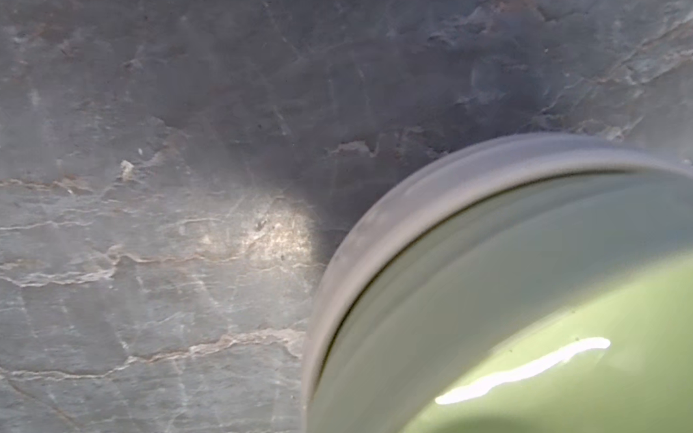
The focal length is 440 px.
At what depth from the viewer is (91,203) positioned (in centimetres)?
13.9

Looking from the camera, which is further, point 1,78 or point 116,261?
point 116,261

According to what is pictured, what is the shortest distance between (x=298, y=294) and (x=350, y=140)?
5.6cm

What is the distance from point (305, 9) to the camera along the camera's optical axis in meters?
0.125

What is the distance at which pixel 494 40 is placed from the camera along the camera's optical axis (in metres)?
0.133

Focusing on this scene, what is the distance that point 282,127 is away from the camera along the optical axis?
0.136 metres

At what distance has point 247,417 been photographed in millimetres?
181

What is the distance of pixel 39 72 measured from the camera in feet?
0.406

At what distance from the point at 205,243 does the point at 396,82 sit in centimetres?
7.9

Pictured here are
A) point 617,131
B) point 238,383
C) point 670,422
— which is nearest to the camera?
point 670,422

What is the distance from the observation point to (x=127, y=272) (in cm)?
15.0

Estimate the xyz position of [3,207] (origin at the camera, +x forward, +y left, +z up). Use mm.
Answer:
(137, 108, 2)

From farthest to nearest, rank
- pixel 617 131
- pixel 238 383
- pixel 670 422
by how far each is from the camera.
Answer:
pixel 238 383
pixel 617 131
pixel 670 422

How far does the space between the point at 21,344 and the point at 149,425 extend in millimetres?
57

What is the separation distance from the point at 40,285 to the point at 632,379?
0.188 m

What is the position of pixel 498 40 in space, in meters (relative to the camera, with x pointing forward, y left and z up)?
(0.133, -0.045, 0.048)

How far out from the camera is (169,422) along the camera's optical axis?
178 millimetres

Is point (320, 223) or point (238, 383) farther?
point (238, 383)

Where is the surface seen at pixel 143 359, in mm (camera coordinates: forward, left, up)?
(165, 78, -52)

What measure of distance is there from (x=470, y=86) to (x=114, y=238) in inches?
4.87

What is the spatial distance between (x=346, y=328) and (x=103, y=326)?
4.51 inches

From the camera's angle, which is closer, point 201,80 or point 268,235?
point 201,80

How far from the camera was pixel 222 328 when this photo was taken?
16.2 centimetres
